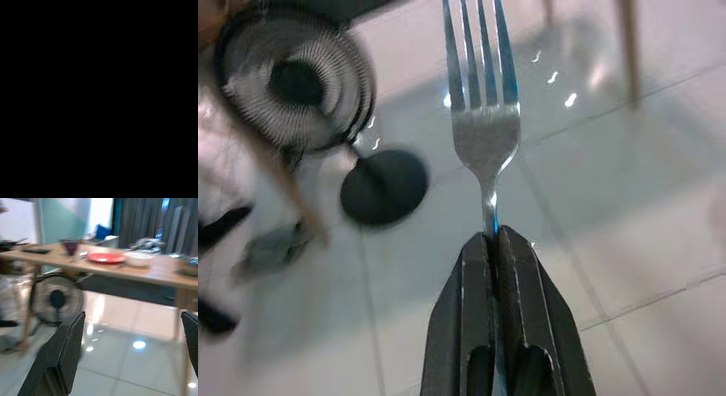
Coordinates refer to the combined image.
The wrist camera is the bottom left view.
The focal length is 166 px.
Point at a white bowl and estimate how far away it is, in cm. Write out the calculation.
Pixel: (139, 259)
Edges: (126, 259), (152, 260)
Apparent size = √((152 − 126)² + (260 − 259)²) = 26 px
True size ≈ 14.1 cm
Distance from the camera = focal length × true size ÷ apparent size = 166 × 14.1 ÷ 26 = 90.0 cm
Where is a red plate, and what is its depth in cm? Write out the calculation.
Pixel: (105, 258)
Edges: (86, 258), (125, 259)
Apparent size = √((125 − 86)² + (259 − 258)²) = 39 px
True size ≈ 21.2 cm
Distance from the camera = focal length × true size ÷ apparent size = 166 × 21.2 ÷ 39 = 90.2 cm
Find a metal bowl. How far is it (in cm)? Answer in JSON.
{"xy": [194, 266], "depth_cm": 79.2}
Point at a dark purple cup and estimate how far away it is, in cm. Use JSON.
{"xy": [70, 246], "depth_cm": 91.1}
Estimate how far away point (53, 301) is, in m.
0.971
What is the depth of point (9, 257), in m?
0.850
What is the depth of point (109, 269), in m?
0.807
